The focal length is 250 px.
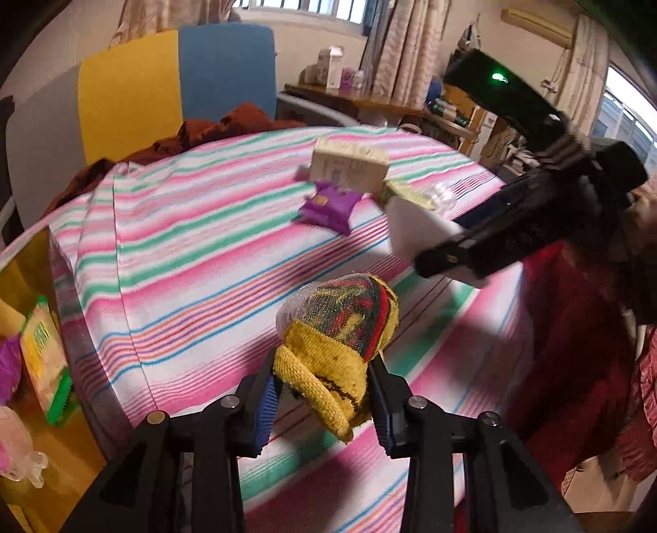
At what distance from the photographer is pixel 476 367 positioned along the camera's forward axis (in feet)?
0.523

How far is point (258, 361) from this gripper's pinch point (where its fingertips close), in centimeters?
4.3

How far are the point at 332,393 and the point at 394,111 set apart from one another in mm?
1085

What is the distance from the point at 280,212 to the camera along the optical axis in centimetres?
24.4

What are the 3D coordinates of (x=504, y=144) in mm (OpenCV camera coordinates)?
(1736, -1364, 1667)

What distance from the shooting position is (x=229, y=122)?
0.382 m

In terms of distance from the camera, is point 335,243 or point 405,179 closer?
point 335,243

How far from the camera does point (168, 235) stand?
0.660 ft

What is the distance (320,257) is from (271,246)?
0.043m

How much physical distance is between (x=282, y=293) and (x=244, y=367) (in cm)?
6.2

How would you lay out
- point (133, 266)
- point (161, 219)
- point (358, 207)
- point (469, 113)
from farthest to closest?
point (469, 113) > point (358, 207) > point (161, 219) > point (133, 266)

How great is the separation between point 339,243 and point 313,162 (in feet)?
0.381

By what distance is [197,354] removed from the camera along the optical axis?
140 millimetres

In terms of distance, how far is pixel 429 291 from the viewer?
20.3cm

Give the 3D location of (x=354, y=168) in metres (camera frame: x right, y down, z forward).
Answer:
(0.037, -0.138, 0.271)

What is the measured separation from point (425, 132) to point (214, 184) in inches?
63.01

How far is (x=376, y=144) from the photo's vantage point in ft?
1.409

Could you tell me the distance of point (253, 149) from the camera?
336 mm

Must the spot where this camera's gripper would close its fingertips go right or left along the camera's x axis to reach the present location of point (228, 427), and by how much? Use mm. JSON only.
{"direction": "left", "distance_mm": 29}

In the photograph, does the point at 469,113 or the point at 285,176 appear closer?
the point at 285,176

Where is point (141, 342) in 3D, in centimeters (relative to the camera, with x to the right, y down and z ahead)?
(-12.1, 3.8, 13.4)

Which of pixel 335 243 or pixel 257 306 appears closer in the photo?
pixel 257 306

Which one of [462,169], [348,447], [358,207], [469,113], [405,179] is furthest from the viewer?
[469,113]

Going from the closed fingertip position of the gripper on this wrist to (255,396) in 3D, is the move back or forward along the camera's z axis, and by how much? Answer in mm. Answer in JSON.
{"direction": "back", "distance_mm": 51}

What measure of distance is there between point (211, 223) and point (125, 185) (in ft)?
0.590

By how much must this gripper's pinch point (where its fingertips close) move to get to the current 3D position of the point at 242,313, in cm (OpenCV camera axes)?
(-5.5, -1.6, 3.5)

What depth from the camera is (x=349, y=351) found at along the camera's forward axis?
3.68 inches
